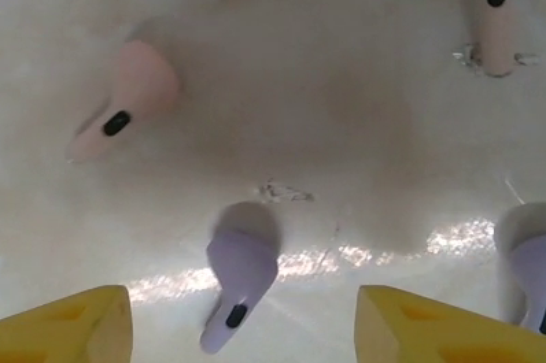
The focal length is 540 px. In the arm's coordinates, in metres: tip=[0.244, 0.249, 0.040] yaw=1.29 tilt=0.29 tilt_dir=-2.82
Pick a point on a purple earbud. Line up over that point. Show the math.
Purple earbud: at (240, 271)
Going straight down, the gripper lands at: (263, 242)
Gap right in the picture ≈ -0.006 m
Gap up in the picture ≈ -0.006 m
Picture right, in the arm's axes = (cos(yaw), sin(yaw)) = (cos(1.29), sin(1.29)) = (0.277, 0.961)
Picture up, in the arm's axes = (-sin(yaw), cos(yaw)) = (-0.961, 0.277)
Move = gap right * picture right + gap up * picture up = -0.006 * (0.277, 0.961) + (-0.006) * (-0.961, 0.277) = (0.004, -0.007) m
New position = tip + move = (0.244, 0.249) + (0.004, -0.007) = (0.248, 0.242) m
Distance to move = sqrt(0.004^2 + (-0.007)^2) = 0.008 m
Already lined up (within 0.02 m)? 0.008 < 0.02, so yes
